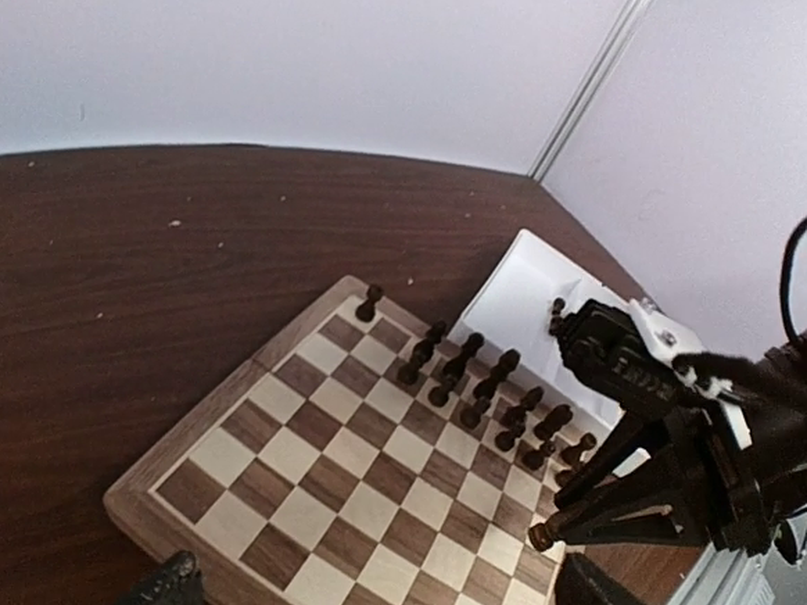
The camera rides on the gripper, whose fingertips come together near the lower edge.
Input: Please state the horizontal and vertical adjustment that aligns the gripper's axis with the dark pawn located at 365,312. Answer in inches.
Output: Move the gripper 0.5 inches left and 2.0 inches down.
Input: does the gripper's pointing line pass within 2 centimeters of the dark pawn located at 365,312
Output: no
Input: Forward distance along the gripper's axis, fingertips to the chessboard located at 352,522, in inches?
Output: That'd be 5.4 inches.
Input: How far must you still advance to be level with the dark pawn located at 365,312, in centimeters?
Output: Roughly 29.9 centimeters ahead of the tips.
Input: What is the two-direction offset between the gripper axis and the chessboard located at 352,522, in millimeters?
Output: It's 17 millimeters left and 124 millimeters down.
